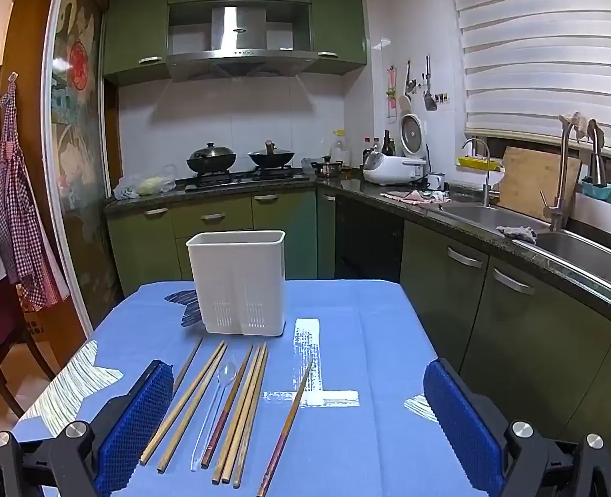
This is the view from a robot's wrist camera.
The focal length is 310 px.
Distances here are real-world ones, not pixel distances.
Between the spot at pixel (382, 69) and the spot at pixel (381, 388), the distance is 2156mm.
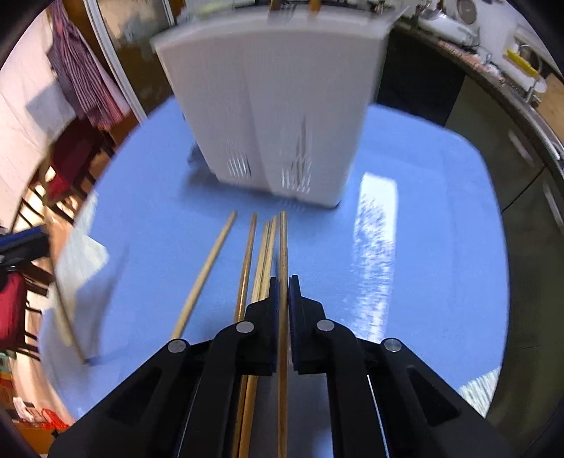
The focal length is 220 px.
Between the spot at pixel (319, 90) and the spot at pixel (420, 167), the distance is 194mm.
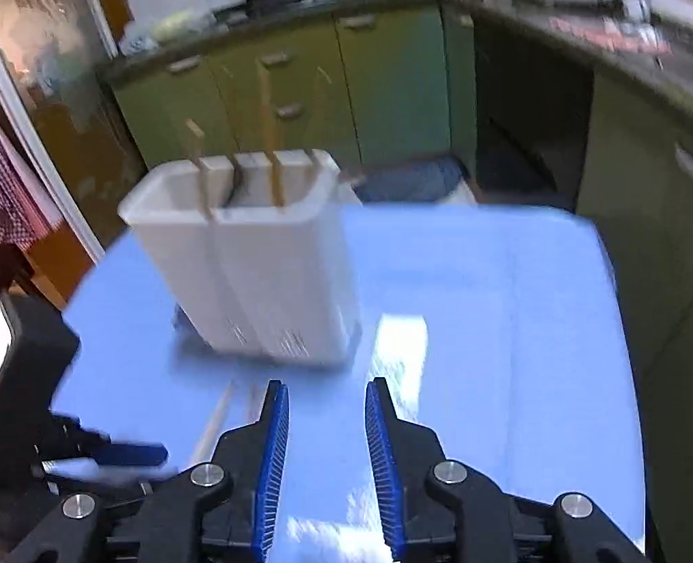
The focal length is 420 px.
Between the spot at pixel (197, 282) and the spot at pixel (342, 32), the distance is 1401mm.
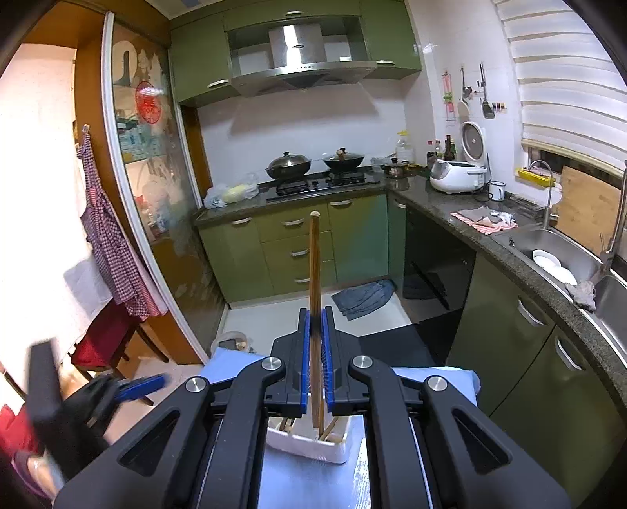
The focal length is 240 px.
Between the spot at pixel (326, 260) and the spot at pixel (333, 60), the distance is 1687mm.
